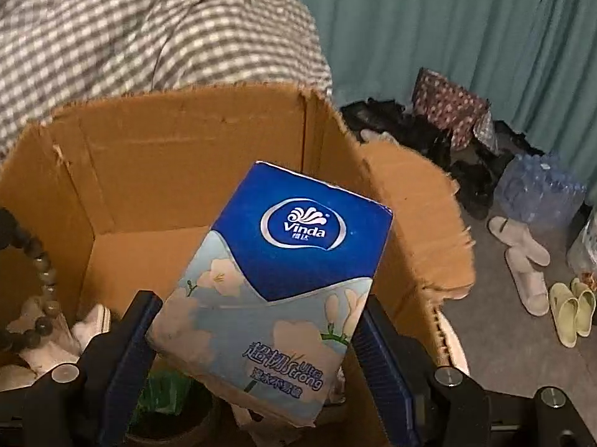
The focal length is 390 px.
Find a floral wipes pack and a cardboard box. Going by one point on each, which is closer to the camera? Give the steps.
Floral wipes pack: pixel (263, 314), depth ≈ 9.9 cm
Cardboard box: pixel (121, 184), depth ≈ 33.6 cm
Depths: 9.9 < 33.6
Answer: floral wipes pack
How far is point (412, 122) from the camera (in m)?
1.580
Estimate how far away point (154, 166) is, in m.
0.328
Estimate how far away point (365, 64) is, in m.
1.574
